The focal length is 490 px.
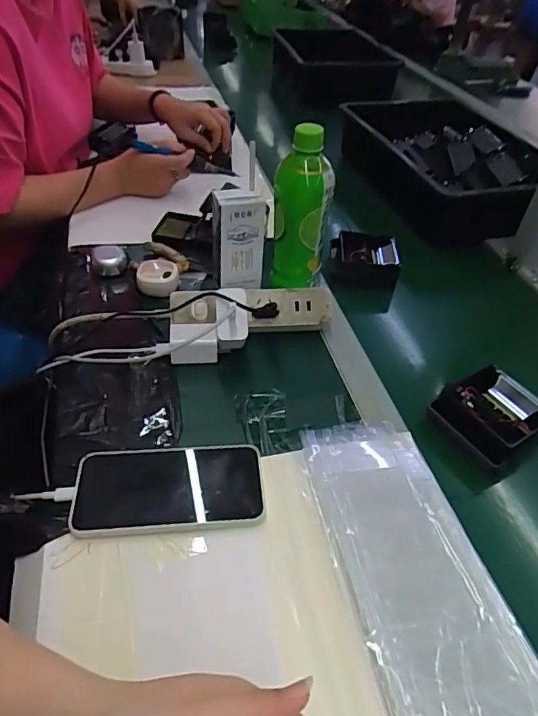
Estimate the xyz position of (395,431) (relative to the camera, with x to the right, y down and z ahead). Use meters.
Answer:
(0.122, 0.071, 0.474)

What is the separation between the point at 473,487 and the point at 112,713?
1.228 ft

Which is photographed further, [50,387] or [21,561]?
[50,387]

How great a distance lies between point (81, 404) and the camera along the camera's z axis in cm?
49.0

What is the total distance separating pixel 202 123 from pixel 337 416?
0.579 metres

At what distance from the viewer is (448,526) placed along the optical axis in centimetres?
39.0

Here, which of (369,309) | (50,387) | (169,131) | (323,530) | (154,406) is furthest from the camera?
(169,131)

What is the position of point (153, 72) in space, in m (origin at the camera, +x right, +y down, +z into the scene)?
(-0.259, -0.641, 1.102)

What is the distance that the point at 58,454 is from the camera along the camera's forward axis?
0.450 meters

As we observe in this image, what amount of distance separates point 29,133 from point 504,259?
662 millimetres

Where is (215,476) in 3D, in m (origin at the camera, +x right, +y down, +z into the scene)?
(-0.047, 0.104, 0.433)

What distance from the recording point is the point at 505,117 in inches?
49.76

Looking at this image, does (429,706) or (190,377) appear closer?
(429,706)

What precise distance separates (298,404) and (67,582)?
0.855 ft

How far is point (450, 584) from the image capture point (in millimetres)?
355

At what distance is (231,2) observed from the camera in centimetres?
141.1

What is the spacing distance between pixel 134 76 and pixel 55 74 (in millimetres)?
472

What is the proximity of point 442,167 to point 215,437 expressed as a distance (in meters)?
0.547

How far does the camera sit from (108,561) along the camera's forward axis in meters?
0.389

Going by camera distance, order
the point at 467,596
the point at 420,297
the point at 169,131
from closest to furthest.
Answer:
the point at 467,596
the point at 420,297
the point at 169,131

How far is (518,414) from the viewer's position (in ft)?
1.598

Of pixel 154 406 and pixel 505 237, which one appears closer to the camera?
pixel 154 406

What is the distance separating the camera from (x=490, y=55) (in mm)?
1194
